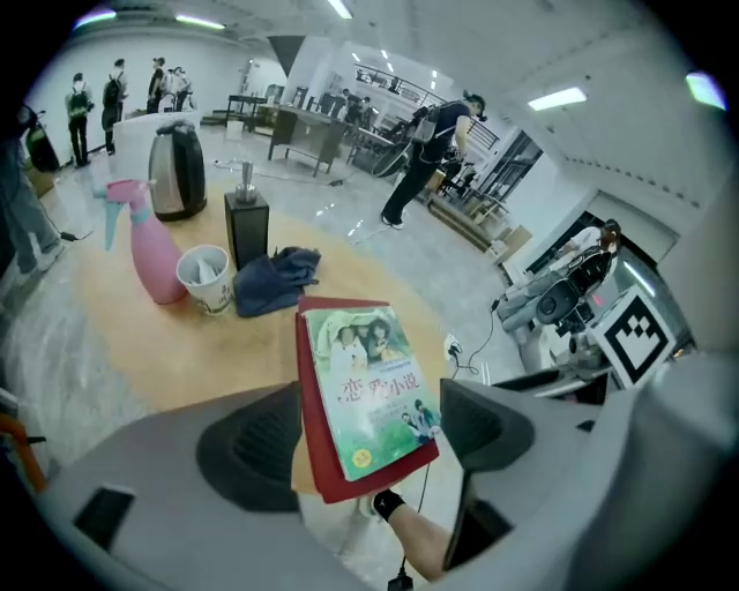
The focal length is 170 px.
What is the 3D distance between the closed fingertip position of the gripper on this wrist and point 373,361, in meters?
0.12

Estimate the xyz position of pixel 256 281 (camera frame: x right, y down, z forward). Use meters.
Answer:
(-0.183, -0.029, 0.257)

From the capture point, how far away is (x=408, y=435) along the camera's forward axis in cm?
19.0

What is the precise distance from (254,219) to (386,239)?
1544mm

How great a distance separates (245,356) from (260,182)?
1.94 meters

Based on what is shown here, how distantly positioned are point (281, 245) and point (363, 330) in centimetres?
28.8

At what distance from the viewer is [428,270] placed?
167.3 centimetres

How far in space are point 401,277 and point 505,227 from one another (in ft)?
13.16

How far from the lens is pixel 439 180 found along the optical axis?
310.3 centimetres

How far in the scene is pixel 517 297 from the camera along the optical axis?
167.9 cm

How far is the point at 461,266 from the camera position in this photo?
7.278ft

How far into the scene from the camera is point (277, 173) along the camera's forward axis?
1.67 meters

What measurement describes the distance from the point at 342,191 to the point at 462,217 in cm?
288.7

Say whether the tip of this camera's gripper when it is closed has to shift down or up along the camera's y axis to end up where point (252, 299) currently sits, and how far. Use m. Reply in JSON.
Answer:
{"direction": "up", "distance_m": 0.052}

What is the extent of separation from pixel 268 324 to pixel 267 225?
0.16m

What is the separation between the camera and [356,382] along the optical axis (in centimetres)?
20.6

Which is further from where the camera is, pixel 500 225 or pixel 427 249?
pixel 500 225

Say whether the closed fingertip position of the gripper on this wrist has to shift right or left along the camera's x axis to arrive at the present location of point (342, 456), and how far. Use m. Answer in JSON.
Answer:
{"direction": "left", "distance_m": 0.038}

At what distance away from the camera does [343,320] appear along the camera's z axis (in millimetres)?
248

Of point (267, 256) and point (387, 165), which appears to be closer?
point (267, 256)

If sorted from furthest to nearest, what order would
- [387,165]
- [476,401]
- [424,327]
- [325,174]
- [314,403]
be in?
[325,174] → [387,165] → [424,327] → [314,403] → [476,401]

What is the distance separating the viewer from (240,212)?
0.21 meters

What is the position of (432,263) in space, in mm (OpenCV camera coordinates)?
(674, -378, 1808)

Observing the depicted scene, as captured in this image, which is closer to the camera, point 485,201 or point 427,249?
point 427,249

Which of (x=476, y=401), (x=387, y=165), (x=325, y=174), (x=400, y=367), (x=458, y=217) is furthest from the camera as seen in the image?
(x=458, y=217)

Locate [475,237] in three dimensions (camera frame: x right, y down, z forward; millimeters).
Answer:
(2358, -1383, 3470)

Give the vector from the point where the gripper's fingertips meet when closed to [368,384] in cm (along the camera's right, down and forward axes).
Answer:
(-0.9, 5.6, 10.0)
